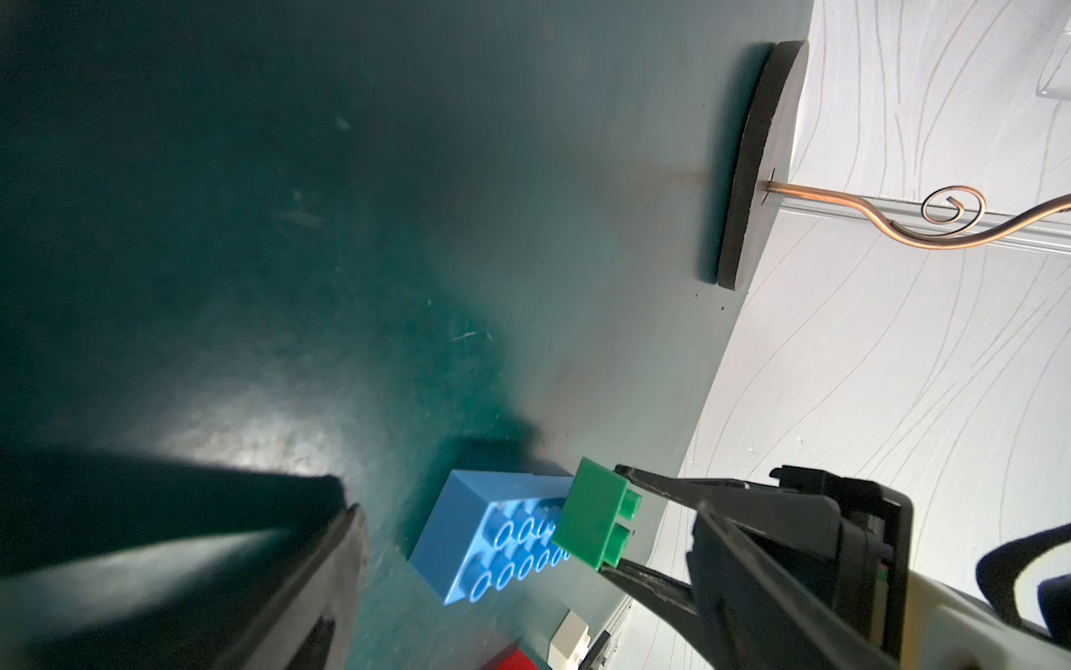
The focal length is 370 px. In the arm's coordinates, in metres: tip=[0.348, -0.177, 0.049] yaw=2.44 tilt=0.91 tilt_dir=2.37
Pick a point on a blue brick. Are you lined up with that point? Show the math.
Blue brick: pixel (485, 545)
Going straight down, the gripper lands at: (434, 462)
Gap right in the image ≈ 0.003 m
Gap up in the image ≈ -0.026 m
Image right, in the arm's axes = (cos(yaw), sin(yaw)) = (cos(2.44), sin(2.44)) = (-0.764, 0.645)
Image up, in the arm's axes = (-sin(yaw), cos(yaw)) = (-0.645, -0.764)
Move = gap right * image right + gap up * image up = 0.003 * (-0.764, 0.645) + (-0.026) * (-0.645, -0.764) = (0.014, 0.022) m
Goal = tip + move = (0.348, -0.177) + (0.014, 0.022) = (0.362, -0.155) m
Distance to move = sqrt(0.014^2 + 0.022^2) = 0.026 m
Lined up (within 0.02 m)? 0.026 >= 0.02, so no
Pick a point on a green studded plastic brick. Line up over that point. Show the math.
Green studded plastic brick: pixel (589, 534)
Going straight down, the gripper lands at: (434, 462)
Gap right in the image ≈ 0.034 m
Gap up in the image ≈ -0.040 m
Image right, in the arm's axes = (cos(yaw), sin(yaw)) = (cos(2.44), sin(2.44)) = (-0.764, 0.645)
Image up, in the arm's axes = (-sin(yaw), cos(yaw)) = (-0.645, -0.764)
Move = gap right * image right + gap up * image up = 0.034 * (-0.764, 0.645) + (-0.040) * (-0.645, -0.764) = (0.000, 0.052) m
Goal = tip + move = (0.348, -0.177) + (0.000, 0.052) = (0.348, -0.125) m
Distance to move = sqrt(0.000^2 + 0.052^2) = 0.052 m
Already lined up (within 0.02 m)? 0.052 >= 0.02, so no
